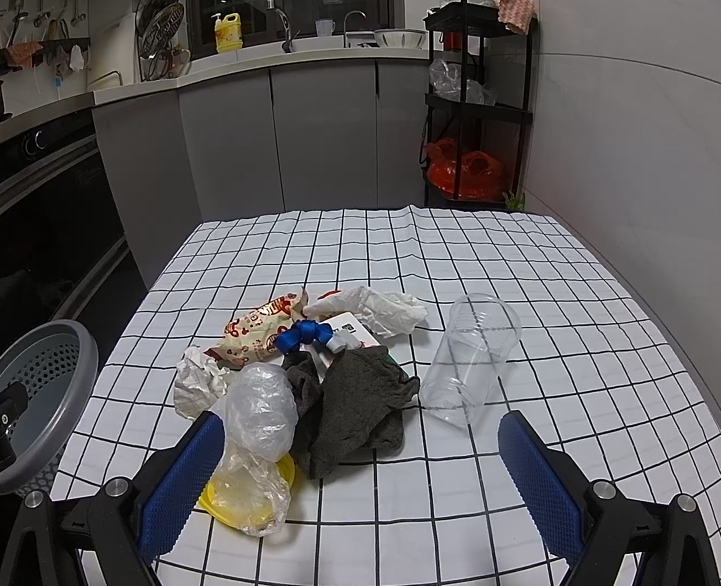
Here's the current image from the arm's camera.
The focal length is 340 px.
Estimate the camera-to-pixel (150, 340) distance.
It's about 34cm away.
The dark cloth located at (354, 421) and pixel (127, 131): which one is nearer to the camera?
I'd say the dark cloth located at (354, 421).
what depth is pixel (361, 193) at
Roughly 124cm from the viewpoint.
